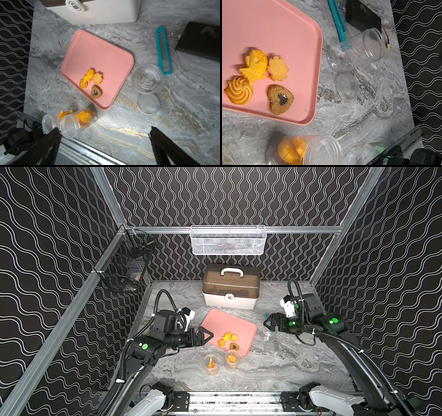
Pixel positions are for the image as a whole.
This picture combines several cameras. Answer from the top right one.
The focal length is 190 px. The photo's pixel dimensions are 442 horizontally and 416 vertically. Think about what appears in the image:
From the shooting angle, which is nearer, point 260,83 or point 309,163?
point 309,163

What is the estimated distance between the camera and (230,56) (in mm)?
305

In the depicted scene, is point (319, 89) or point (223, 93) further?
point (319, 89)

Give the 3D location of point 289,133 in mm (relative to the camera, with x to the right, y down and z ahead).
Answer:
(-80, 90, 353)

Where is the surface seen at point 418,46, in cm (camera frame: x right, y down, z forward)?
(32.8, -12.7, 76.7)

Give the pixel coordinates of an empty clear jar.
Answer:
(361, 48)

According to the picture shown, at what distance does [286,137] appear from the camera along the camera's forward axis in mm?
315

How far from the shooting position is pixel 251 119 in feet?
1.02

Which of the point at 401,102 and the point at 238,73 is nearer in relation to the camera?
the point at 238,73

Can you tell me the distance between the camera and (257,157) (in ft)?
1.00

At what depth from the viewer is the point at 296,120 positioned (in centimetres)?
36.8

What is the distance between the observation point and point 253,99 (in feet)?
1.03

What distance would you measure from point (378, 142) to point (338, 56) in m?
0.26

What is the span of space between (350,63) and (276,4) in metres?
0.23

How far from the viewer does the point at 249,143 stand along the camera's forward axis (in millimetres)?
300

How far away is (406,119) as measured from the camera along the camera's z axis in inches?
27.44

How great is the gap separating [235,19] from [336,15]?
25.2cm

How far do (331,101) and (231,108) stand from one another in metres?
0.22
